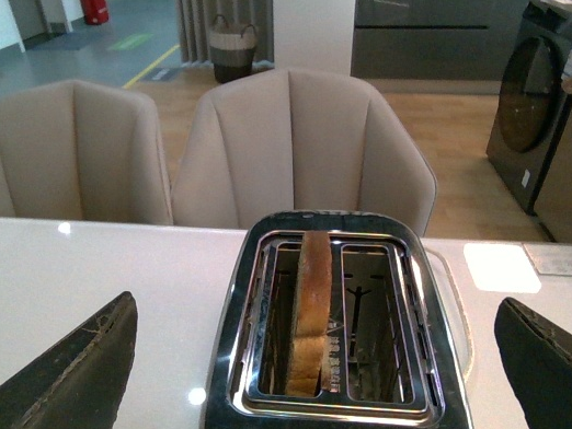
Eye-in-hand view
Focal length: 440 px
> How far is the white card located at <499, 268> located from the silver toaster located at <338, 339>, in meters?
I'd say 0.449 meters.
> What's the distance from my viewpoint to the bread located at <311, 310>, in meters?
0.265 meters from the camera.
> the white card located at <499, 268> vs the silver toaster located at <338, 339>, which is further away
It would be the white card.
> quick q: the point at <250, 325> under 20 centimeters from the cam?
no
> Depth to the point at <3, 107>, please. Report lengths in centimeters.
The camera is 81.9 centimeters from the point at <3, 107>.
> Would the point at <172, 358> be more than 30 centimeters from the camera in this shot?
yes
